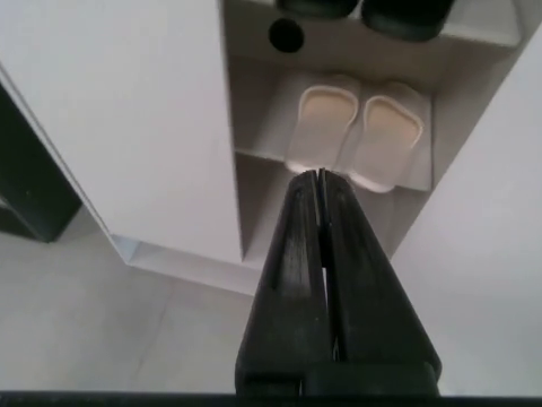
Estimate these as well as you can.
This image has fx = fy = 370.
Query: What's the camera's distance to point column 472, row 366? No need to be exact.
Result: 707 mm.
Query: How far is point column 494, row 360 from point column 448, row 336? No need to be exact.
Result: 92 mm.
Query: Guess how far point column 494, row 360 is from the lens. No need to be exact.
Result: 709 mm.
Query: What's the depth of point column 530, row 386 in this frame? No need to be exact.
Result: 688 mm.
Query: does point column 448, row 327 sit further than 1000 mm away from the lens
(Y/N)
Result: N.
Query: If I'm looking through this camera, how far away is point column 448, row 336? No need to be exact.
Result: 742 mm.
